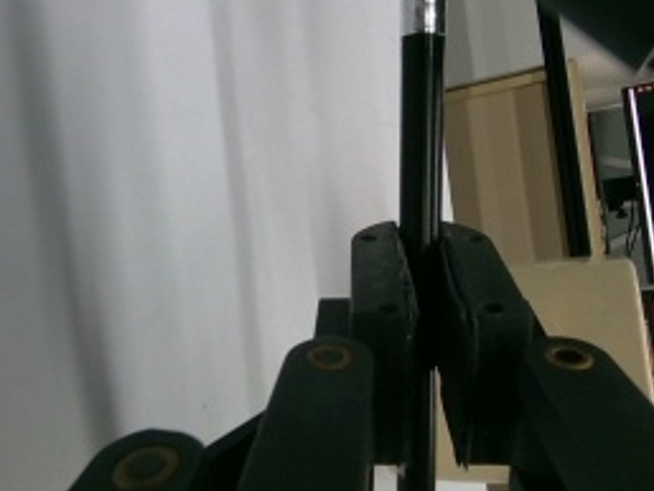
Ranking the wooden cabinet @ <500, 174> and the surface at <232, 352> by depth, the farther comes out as the wooden cabinet @ <500, 174>.
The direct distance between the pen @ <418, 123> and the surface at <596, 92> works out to 1817 millimetres.
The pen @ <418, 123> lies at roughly 94 millimetres from the camera.
